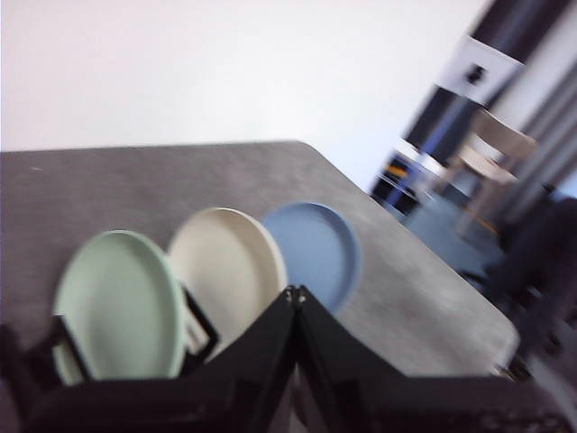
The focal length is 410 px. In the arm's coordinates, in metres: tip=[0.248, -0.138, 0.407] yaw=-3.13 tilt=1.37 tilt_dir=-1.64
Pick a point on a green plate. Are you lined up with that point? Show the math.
Green plate: at (119, 297)
Where the gripper would land, going straight down: below the picture
Gap right in the picture ≈ -0.098 m
Gap up in the picture ≈ 0.229 m
Picture right, in the arm's axes = (cos(yaw), sin(yaw)) = (cos(-3.13), sin(-3.13)) = (-1.000, -0.012)
Picture up, in the arm's axes = (-sin(yaw), cos(yaw)) = (0.012, -1.000)
Move = gap right * picture right + gap up * picture up = -0.098 * (-1.000, -0.012) + 0.229 * (0.012, -1.000) = (0.101, -0.228) m
Target = tip + move = (0.248, -0.138) + (0.101, -0.228) = (0.349, -0.366) m
Distance to move = sqrt(0.101^2 + (-0.228)^2) = 0.249 m
Lined up (within 0.02 m)? 0.249 >= 0.02, so no
